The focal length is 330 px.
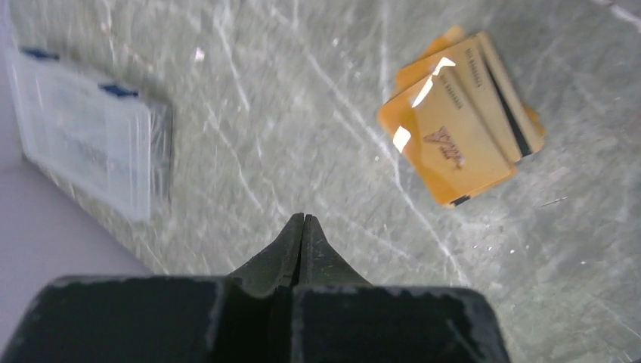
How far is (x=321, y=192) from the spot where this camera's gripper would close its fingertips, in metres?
0.15

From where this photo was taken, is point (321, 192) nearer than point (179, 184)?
Yes

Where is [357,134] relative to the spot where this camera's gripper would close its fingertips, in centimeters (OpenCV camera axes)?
(3.7, -5.7, 11.8)

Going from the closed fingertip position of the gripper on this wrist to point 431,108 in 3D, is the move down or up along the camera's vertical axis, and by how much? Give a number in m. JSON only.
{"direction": "up", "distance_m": 0.069}

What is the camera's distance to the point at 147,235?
44.4cm

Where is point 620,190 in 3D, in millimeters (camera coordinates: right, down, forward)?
(193, 5, 207)

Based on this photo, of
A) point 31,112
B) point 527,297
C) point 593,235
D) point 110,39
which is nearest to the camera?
point 593,235

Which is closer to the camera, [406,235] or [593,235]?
[593,235]

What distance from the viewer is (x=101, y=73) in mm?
356

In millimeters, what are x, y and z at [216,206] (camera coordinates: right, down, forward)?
(-116, 26, 366)

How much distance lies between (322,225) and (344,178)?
0.183 ft

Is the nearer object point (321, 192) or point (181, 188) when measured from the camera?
point (321, 192)

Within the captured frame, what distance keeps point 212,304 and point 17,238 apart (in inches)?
23.09

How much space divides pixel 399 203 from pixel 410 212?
0.038 feet

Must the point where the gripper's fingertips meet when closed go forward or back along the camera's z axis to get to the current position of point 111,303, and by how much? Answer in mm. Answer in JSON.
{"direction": "back", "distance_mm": 117}

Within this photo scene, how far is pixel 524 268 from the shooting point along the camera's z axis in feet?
0.82

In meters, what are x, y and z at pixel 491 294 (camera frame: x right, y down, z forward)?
(0.143, 0.092, 0.269)

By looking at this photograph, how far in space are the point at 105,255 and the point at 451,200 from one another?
1.612 ft

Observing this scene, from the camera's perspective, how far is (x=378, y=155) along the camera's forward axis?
26.6 cm

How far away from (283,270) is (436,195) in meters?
0.19

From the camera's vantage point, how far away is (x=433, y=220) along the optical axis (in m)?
0.27

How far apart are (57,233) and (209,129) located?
0.34 meters

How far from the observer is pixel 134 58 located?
0.34 meters

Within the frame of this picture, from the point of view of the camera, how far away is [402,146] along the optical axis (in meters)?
0.24

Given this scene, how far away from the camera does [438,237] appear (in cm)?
27.0

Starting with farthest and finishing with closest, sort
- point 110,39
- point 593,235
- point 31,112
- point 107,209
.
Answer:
1. point 107,209
2. point 31,112
3. point 110,39
4. point 593,235

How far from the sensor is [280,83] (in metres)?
0.28
